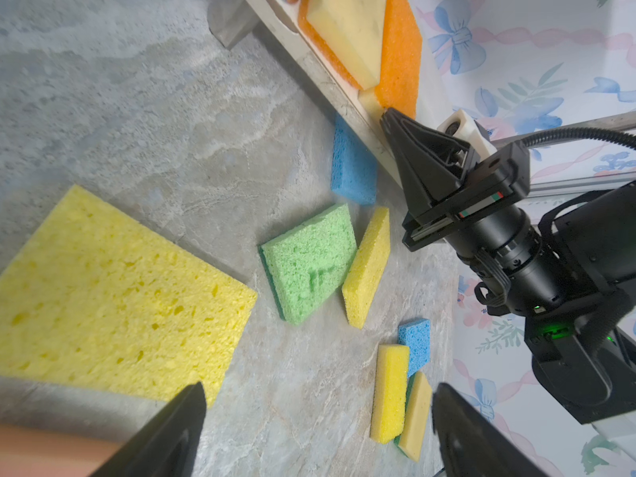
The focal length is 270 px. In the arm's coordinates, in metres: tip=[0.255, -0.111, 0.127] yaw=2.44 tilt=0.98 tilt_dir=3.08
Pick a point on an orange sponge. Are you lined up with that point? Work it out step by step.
Orange sponge: pixel (394, 93)
Spot straight below the gripper: (184, 343)
Gap right in the picture ~ 0.136 m
Gap up in the picture ~ 0.178 m
Picture right, in the arm's axes = (cos(yaw), sin(yaw)) = (cos(2.44), sin(2.44)) = (-0.764, 0.645)
Picture up, in the arm's axes = (-sin(yaw), cos(yaw)) = (-0.645, -0.764)
Move = gap right * picture right + gap up * picture up = 0.136 * (-0.764, 0.645) + 0.178 * (-0.645, -0.764) = (-0.219, -0.048) m
New position = tip + move = (0.255, -0.111) + (-0.219, -0.048) = (0.036, -0.159) m
Length of the move = sqrt((-0.219)**2 + (-0.048)**2) = 0.224 m
Lined up (within 0.02 m)? 0.224 >= 0.02, so no
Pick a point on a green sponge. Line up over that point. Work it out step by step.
Green sponge: pixel (307, 259)
Spot straight below the gripper: (184, 343)
Gap right in the picture ~ 0.104 m
Gap up in the picture ~ 0.047 m
Picture right, in the arm's axes = (cos(yaw), sin(yaw)) = (cos(2.44), sin(2.44)) = (-0.764, 0.645)
Picture up, in the arm's axes = (-sin(yaw), cos(yaw)) = (-0.645, -0.764)
Move = gap right * picture right + gap up * picture up = 0.104 * (-0.764, 0.645) + 0.047 * (-0.645, -0.764) = (-0.110, 0.031) m
New position = tip + move = (0.255, -0.111) + (-0.110, 0.031) = (0.145, -0.080) m
Length of the move = sqrt((-0.110)**2 + 0.031**2) = 0.114 m
Lined up before moving (within 0.02 m)? 0.114 >= 0.02, so no
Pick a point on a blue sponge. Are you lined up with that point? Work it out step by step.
Blue sponge: pixel (415, 330)
Spot straight below the gripper: (184, 343)
Gap right in the picture ~ 0.397 m
Gap up in the picture ~ -0.067 m, ignoring height (the point only appears above the landing spot because of the viewpoint)
Picture right, in the arm's axes = (cos(yaw), sin(yaw)) = (cos(2.44), sin(2.44)) = (-0.764, 0.645)
Picture up, in the arm's axes = (-sin(yaw), cos(yaw)) = (-0.645, -0.764)
Move = gap right * picture right + gap up * picture up = 0.397 * (-0.764, 0.645) + (-0.067) * (-0.645, -0.764) = (-0.260, 0.307) m
New position = tip + move = (0.255, -0.111) + (-0.260, 0.307) = (-0.005, 0.196) m
Length of the move = sqrt((-0.260)**2 + 0.307**2) = 0.402 m
Lined up (within 0.02 m)? 0.402 >= 0.02, so no
